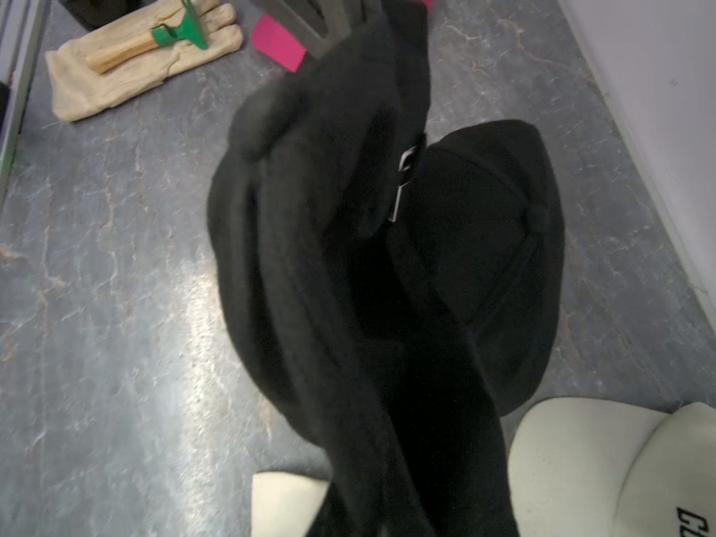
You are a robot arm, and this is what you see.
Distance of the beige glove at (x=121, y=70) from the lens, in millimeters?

Approximately 395 millimeters.

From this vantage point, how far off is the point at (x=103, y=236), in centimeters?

Approximately 33.9 centimeters.

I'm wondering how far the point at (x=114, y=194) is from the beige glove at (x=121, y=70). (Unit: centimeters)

Approximately 16.9 centimeters.

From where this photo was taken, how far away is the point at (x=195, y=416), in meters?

Approximately 0.281 meters.

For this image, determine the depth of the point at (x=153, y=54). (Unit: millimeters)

Approximately 397 millimeters.

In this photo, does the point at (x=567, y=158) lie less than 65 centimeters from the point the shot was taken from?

Yes.

